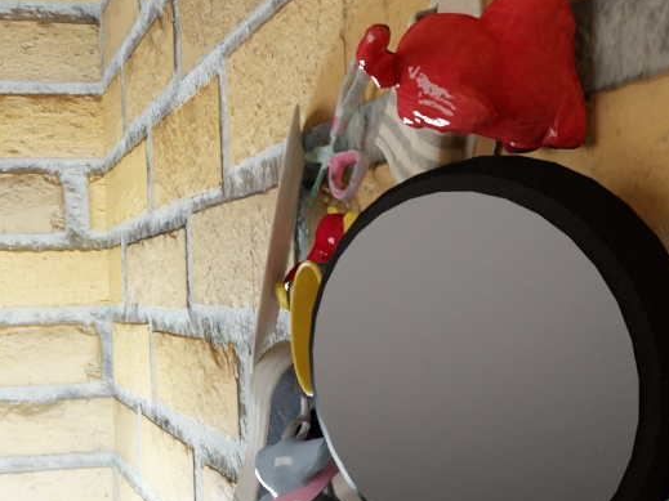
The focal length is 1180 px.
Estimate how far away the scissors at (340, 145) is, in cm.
92.4
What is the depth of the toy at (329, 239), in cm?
94.0
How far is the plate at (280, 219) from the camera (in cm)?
105.8
